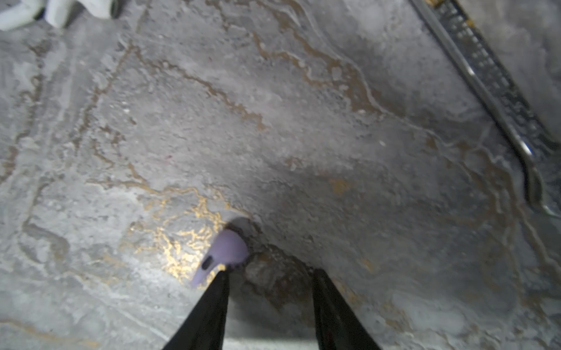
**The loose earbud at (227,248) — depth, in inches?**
3.8 inches

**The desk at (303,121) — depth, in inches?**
3.7 inches

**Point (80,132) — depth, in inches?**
3.8 inches

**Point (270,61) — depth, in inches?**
3.7 inches

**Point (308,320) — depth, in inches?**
3.9 inches

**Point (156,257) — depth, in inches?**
3.9 inches

